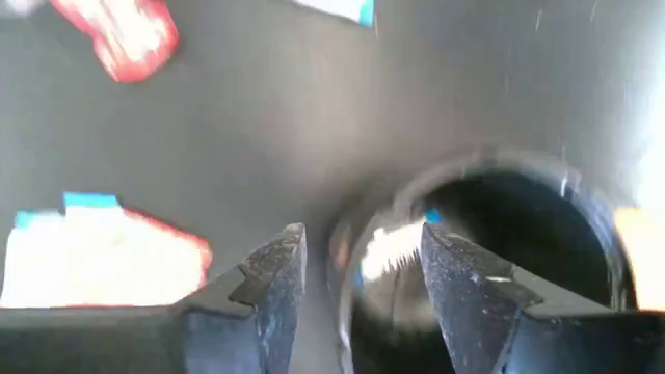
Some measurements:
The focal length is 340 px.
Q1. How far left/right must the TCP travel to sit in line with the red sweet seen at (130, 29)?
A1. 6.1 inches to the left

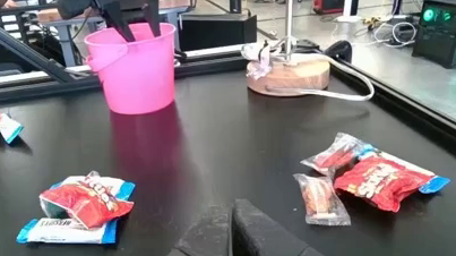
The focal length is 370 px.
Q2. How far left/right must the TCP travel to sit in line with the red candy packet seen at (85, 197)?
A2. 4.3 inches to the left

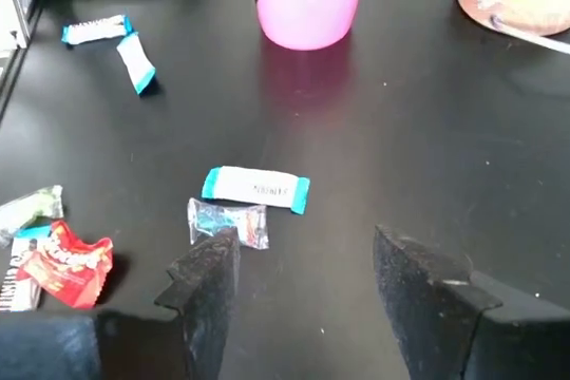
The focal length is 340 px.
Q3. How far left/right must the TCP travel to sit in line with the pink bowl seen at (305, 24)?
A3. 1.0 inches to the right

